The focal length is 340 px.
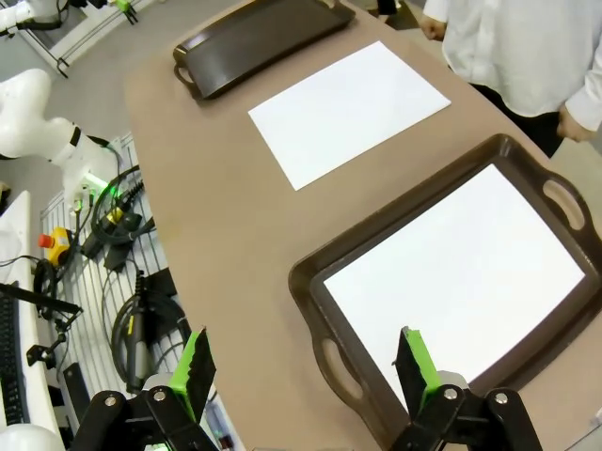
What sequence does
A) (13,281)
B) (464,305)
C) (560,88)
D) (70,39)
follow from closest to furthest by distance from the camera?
1. (464,305)
2. (560,88)
3. (13,281)
4. (70,39)

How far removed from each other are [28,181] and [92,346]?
2677mm

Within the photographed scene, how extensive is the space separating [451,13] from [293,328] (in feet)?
2.347

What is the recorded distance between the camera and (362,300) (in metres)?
0.425

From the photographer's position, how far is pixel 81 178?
75.7 cm

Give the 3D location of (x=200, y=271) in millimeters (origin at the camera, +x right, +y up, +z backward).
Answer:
(-158, -56, -505)

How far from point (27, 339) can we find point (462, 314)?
3.261 feet

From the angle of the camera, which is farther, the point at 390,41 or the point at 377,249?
the point at 390,41

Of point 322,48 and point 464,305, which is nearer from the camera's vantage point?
point 464,305

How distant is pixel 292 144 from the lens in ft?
1.804

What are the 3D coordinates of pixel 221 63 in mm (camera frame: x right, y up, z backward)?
(-185, 388, -686)

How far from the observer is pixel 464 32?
0.576 meters

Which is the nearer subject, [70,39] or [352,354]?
[352,354]

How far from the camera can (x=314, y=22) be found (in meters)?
0.666

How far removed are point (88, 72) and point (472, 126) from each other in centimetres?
370.1

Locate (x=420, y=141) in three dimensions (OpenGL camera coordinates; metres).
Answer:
(0.182, 0.144, -0.491)

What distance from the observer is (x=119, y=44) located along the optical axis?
276.8 cm

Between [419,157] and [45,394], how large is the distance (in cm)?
95.9

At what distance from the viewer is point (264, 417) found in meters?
0.399

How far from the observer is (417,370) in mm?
106

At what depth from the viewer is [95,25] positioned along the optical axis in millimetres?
2906

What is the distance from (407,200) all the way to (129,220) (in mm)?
646

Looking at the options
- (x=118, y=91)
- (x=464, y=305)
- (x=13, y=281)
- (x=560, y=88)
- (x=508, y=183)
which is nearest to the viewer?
(x=464, y=305)
